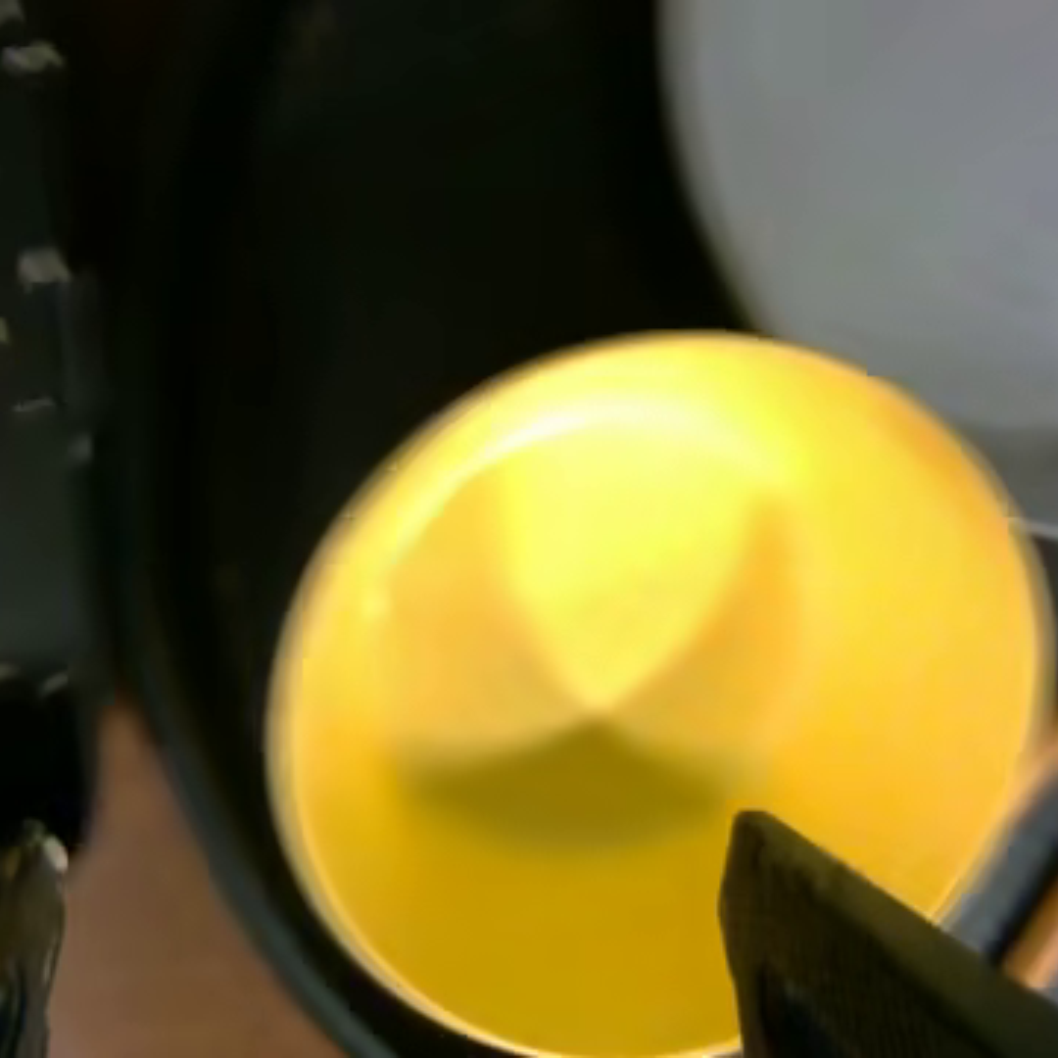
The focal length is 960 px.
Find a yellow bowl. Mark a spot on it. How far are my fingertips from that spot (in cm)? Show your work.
Where the fingertips would meet: pixel (388, 870), depth ≈ 9.5 cm
Yellow bowl: pixel (662, 692), depth ≈ 19.2 cm
Forward = object depth − fingertip depth = 19.2 − 9.5 = 9.7 cm
Right of the fingertips ≈ 5.4 cm
Down from the fingertips ≈ -0.2 cm
Distance = √(forward² + right² + down²) = √(9.7² + 5.4² + (-0.2)²) = 11.1 cm
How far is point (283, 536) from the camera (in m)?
0.18
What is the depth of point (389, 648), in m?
0.19
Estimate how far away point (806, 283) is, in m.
0.18
